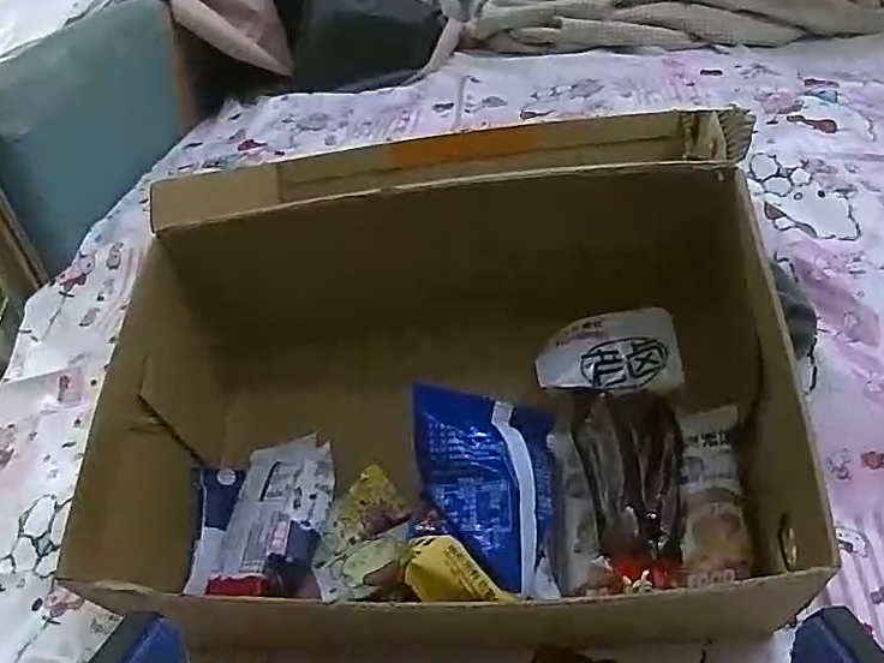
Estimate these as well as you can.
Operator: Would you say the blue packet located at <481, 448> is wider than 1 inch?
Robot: Yes.
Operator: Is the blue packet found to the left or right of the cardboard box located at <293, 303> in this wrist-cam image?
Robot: Right.
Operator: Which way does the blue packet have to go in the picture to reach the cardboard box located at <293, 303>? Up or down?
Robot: Up.
